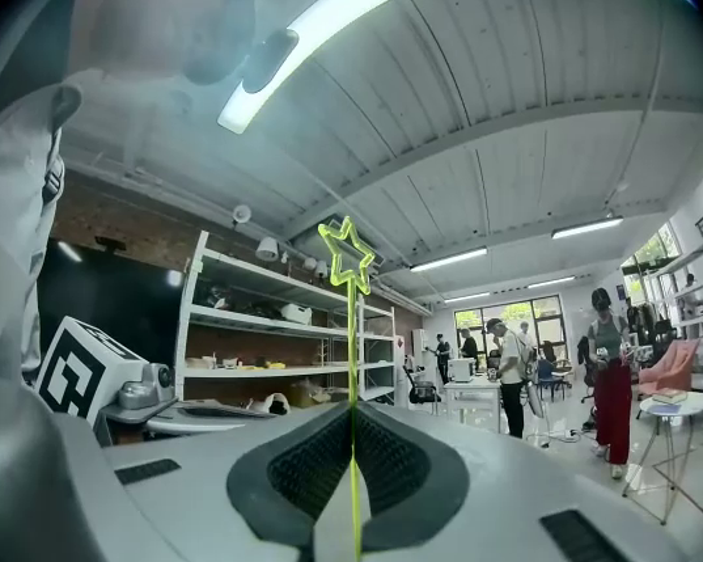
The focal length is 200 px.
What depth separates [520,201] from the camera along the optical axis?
219.9cm

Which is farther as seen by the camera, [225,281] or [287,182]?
[287,182]

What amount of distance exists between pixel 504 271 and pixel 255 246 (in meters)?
5.49

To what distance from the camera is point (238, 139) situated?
1588mm

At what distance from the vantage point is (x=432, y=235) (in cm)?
317.8

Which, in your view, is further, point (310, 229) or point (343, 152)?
point (310, 229)

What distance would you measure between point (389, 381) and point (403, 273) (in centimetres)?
247.5

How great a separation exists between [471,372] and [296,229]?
9.888 ft

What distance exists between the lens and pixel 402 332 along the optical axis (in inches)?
223.94

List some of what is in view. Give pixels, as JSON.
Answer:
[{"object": "thin yellow-green star stick", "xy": [351, 358]}]

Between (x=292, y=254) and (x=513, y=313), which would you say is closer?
(x=292, y=254)

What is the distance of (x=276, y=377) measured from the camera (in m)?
2.25

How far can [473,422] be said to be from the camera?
8.354 ft

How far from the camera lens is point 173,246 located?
5.601 feet

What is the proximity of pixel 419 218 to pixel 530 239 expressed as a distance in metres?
2.00

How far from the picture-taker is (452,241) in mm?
3325

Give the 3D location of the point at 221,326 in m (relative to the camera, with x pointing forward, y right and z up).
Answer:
(1.910, -1.430, -0.479)

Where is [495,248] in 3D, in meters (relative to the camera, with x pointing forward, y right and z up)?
(3.001, 2.489, 0.617)
